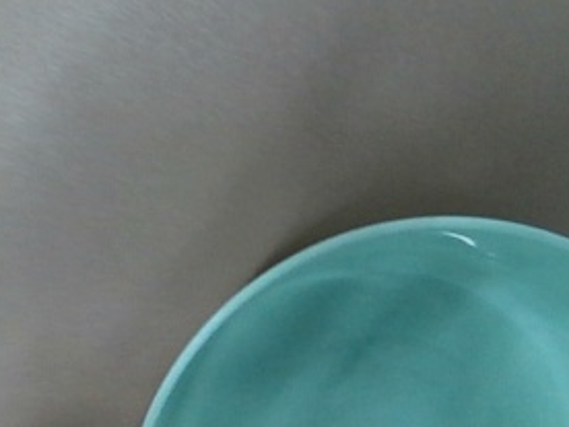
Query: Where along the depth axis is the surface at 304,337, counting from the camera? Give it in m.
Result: It's about 0.17 m away.
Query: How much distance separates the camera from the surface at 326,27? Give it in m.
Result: I'd estimate 0.16 m.
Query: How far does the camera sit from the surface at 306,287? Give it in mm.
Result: Estimated at 169 mm.
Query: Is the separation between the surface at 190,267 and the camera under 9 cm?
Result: no
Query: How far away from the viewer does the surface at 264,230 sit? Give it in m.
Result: It's 0.17 m away.
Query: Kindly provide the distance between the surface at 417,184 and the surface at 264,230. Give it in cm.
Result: My estimate is 3 cm.
